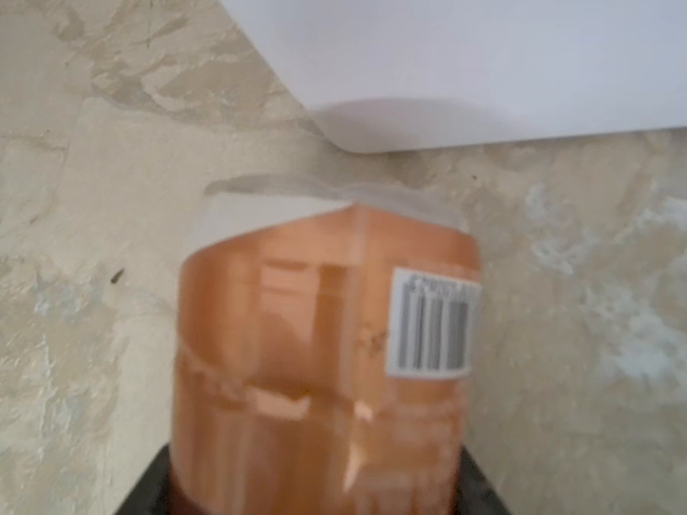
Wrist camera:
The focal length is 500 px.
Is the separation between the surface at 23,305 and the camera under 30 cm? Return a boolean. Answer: true
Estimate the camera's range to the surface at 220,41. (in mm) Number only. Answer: 161
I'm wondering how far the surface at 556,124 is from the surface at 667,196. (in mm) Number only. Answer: 30
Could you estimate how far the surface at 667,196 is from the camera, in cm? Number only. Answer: 12.3
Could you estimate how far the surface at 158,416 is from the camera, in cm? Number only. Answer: 14.3
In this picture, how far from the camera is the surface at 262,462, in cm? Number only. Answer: 7.0
